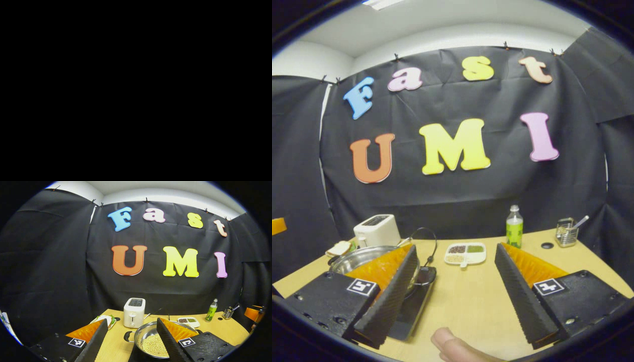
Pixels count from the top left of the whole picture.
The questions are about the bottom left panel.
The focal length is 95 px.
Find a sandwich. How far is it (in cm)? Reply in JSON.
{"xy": [109, 318], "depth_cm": 53.2}
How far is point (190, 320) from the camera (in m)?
0.545
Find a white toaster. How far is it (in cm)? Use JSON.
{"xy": [134, 312], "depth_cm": 48.9}
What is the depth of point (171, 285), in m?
0.747
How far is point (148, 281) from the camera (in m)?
0.776
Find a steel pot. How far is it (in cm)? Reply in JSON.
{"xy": [150, 335], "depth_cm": 35.5}
